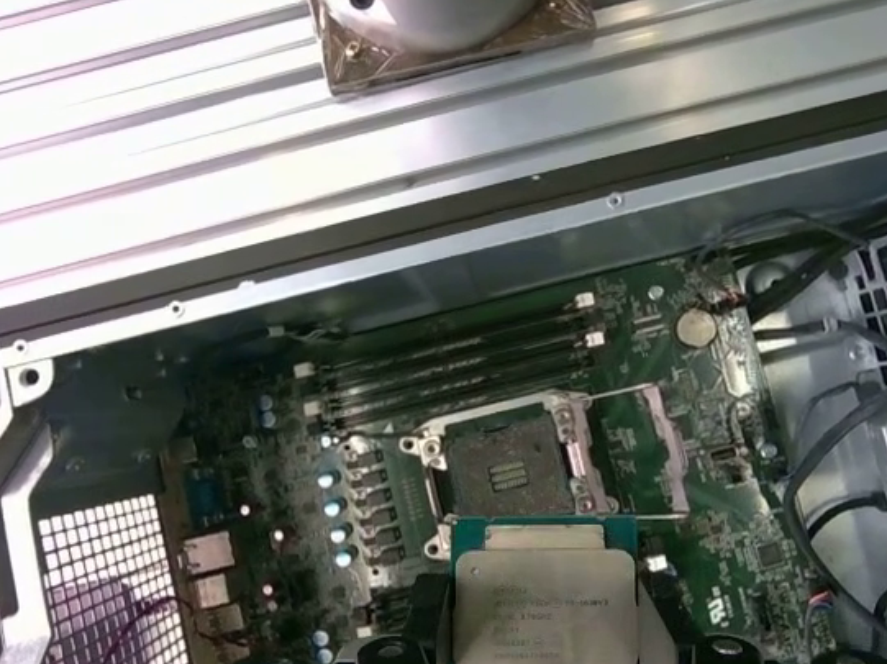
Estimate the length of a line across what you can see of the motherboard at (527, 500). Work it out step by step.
Real span ≈ 30.2 cm
Edge pixels: (186, 563), (783, 454)
Span in the image = sqrt((783 - 186)^2 + (563 - 454)^2) = 607 px
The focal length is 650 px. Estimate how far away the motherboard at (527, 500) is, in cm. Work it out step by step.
Distance from the camera = focal length * real span / span in the image = 650 * 30.2 / 607 = 32.3 cm
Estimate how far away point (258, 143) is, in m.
0.376
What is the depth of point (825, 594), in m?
0.316
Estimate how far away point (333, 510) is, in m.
0.332
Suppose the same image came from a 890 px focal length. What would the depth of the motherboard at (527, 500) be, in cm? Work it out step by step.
Distance from the camera = focal length * real span / span in the image = 890 * 30.2 / 607 = 44.3 cm
